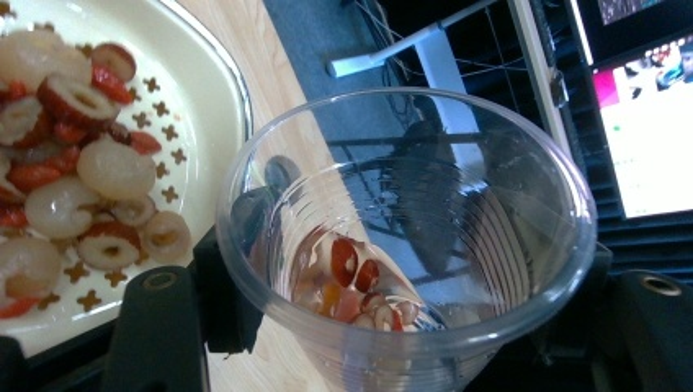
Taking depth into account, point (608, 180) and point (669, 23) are 58.0 centimetres apart.
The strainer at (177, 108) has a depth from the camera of 16.0 centimetres.
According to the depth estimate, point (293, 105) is 37.9 centimetres from the camera.
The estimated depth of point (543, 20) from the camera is 123.6 centimetres.
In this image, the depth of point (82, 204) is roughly 11.5 centimetres.
